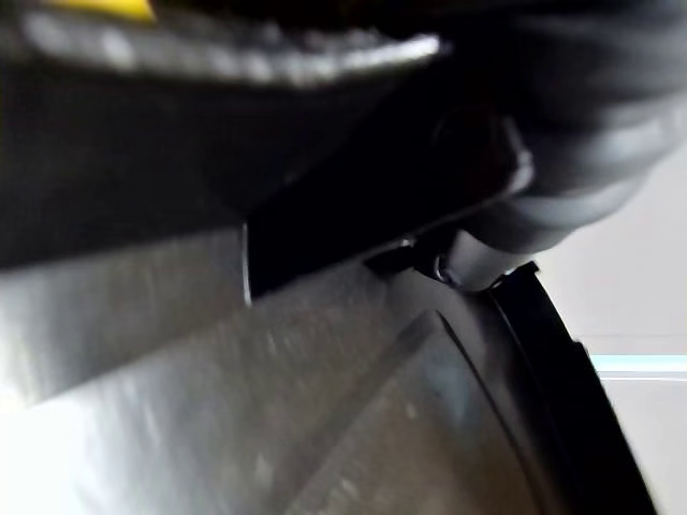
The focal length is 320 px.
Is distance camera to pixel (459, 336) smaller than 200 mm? yes
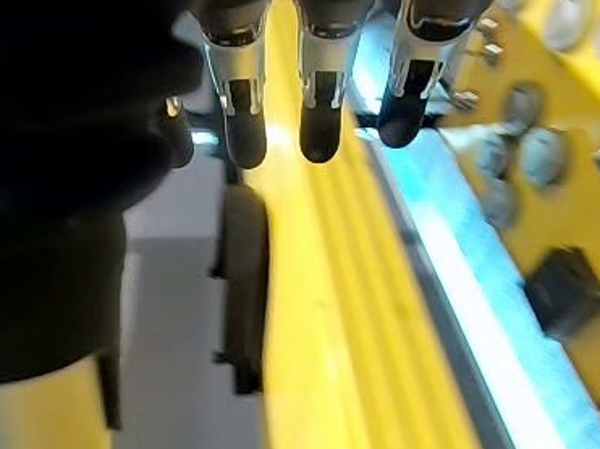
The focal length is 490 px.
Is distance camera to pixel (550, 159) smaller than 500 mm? no
